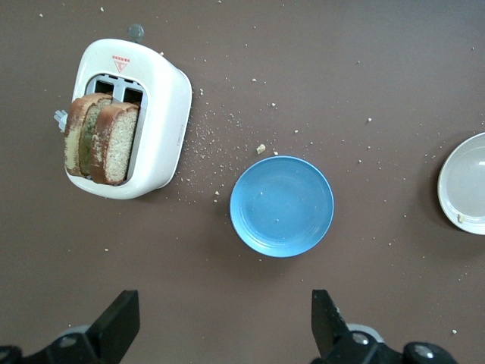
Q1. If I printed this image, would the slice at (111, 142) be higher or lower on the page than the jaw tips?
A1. The slice at (111, 142) is higher in the image.

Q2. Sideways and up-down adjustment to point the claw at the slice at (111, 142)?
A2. 14.9 centimeters to the left and 9.7 centimeters up.

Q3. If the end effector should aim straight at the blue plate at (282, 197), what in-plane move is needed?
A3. I'd say 8.2 centimeters to the right and 0.3 centimeters up.

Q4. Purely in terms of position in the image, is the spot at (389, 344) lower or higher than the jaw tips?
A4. In the image, the spot at (389, 344) appears lower than the jaw tips.

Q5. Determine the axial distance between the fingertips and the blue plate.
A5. I'd say 41.0 centimeters.

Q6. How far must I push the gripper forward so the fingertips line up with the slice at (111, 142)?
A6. Looks like 19.3 centimeters.

